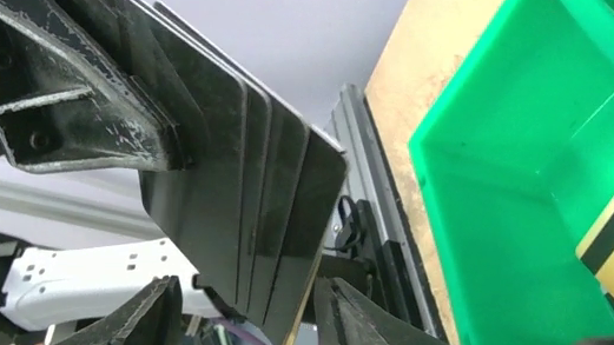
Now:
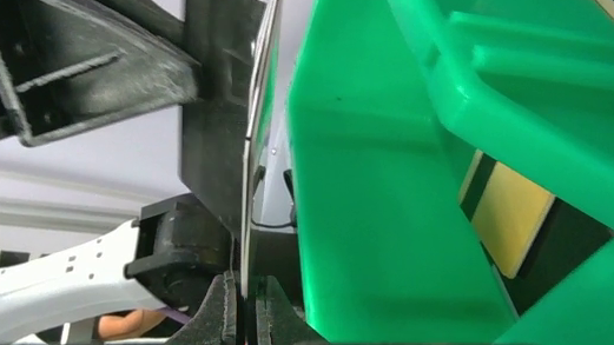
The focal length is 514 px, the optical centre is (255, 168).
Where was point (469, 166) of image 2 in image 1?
[593, 225]
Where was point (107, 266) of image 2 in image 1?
[173, 272]
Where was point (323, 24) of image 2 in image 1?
[476, 76]
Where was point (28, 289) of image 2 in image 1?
[84, 279]
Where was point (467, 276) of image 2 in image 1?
[598, 325]
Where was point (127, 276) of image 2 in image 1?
[196, 286]
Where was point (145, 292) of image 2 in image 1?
[208, 303]
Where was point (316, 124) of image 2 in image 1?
[445, 165]
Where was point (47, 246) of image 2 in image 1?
[61, 239]
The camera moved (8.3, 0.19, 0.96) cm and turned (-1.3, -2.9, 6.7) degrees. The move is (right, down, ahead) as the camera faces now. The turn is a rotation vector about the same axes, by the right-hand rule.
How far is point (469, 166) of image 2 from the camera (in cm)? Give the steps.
Match in image 1: (593, 225)
Lens distortion: small
Without the rotation = (593, 225) rotated by (1.3, 2.9, -6.7) degrees = (635, 172)
Shift in x = 635 - 469 = 166 px
Pixels from centre = 635 - 255 = 380 px
Depth = (focal length * move right - pixels from centre * move ahead) / shift = (514 * 8.3 - 380 * 0.96) / 166 = (4266.2 - 364.8) / 166 = 3901.4 / 166 = 23.5 cm
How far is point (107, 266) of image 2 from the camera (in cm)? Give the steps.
Match in image 1: (173, 272)
Lens distortion: small
Without the rotation = (173, 272) rotated by (1.3, 2.9, -6.7) degrees = (212, 267)
Shift in x = 212 - 107 = 105 px
Pixels from centre = 212 - 255 = -43 px
Depth = (focal length * move right - pixels from centre * move ahead) / shift = (514 * 8.3 - (-43) * 0.96) / 105 = (4266.2 - (-41.28)) / 105 = 4307.48 / 105 = 41.0 cm
